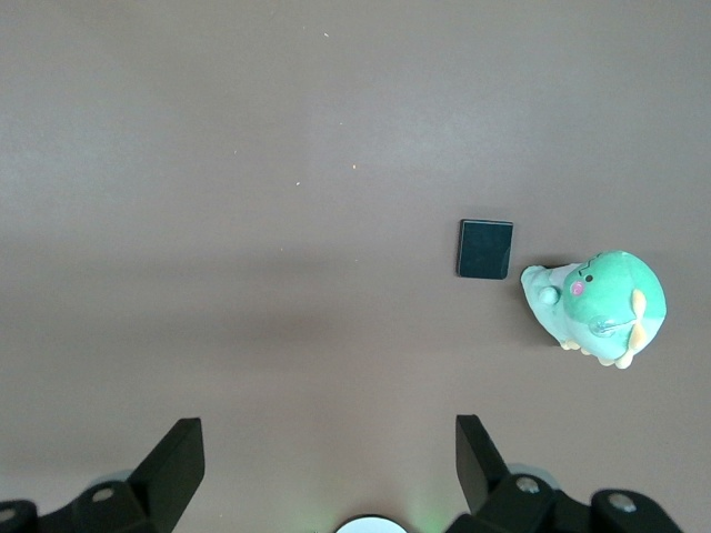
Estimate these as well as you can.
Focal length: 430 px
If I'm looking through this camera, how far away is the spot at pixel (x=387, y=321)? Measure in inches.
The spot at pixel (x=387, y=321) sits 25.7in from the camera.
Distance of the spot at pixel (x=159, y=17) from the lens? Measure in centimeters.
From the viewpoint of this photo, the spot at pixel (x=159, y=17) is 57.7cm away.
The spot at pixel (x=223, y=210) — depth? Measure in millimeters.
Along the camera's viewing axis, the spot at pixel (x=223, y=210) is 626mm out.
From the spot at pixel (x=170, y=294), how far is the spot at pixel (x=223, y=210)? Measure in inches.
Between the spot at pixel (x=170, y=294) and the spot at pixel (x=223, y=210), the distance is 6.1in.
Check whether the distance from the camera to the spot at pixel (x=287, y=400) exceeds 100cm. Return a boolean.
false
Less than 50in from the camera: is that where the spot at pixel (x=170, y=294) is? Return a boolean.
true
